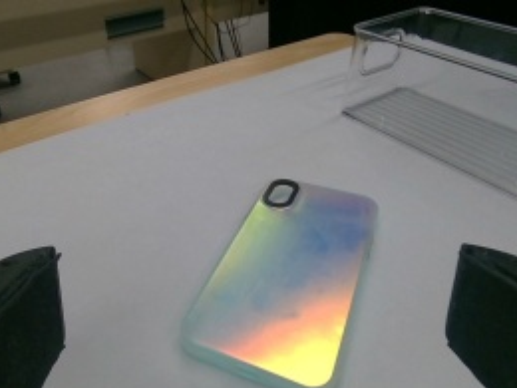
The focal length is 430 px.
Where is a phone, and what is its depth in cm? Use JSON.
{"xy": [287, 289], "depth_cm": 23.1}
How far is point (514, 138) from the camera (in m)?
0.348
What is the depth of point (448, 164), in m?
0.324
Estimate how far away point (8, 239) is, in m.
0.266
